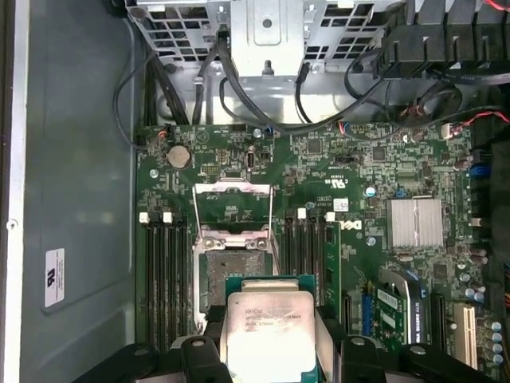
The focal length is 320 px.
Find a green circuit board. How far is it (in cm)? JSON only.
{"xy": [323, 173], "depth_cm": 28.5}
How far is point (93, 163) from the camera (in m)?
0.218
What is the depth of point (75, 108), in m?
0.194
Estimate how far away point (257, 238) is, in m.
0.278
